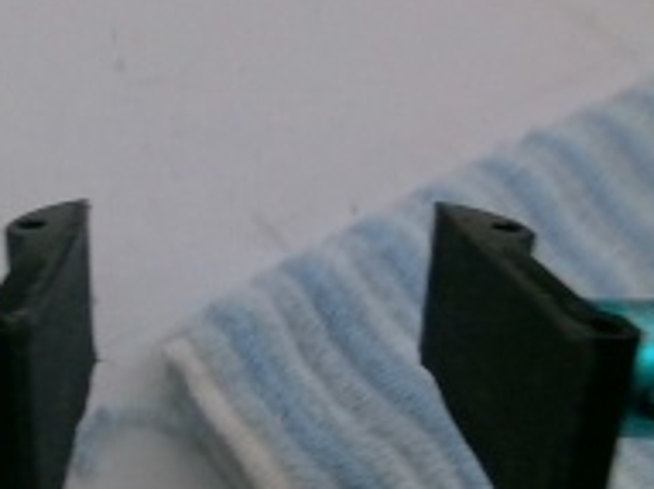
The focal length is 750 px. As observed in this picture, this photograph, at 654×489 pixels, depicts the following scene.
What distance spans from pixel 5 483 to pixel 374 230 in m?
0.113

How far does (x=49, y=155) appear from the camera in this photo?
6.48 inches

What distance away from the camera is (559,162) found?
20.5 centimetres

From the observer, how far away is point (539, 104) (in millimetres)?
224

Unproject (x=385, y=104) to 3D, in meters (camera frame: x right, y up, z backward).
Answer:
(0.015, 0.038, -0.207)

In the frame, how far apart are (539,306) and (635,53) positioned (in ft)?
0.646

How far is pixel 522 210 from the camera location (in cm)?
19.4

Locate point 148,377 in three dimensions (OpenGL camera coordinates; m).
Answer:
(-0.034, -0.025, -0.138)

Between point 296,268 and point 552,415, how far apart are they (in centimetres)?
8.3

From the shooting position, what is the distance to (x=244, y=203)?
0.563 feet

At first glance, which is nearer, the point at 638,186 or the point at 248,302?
the point at 248,302

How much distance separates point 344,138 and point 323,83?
0.069 ft

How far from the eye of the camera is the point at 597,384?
7.6 centimetres

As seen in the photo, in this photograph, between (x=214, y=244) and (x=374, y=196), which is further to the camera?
(x=374, y=196)

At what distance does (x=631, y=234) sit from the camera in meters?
0.199

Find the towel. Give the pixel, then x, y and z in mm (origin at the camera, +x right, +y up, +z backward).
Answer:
(371, 415), at (7, -30, -134)

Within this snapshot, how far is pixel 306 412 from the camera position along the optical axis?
0.457 feet

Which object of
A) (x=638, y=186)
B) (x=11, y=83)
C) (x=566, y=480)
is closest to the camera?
(x=566, y=480)
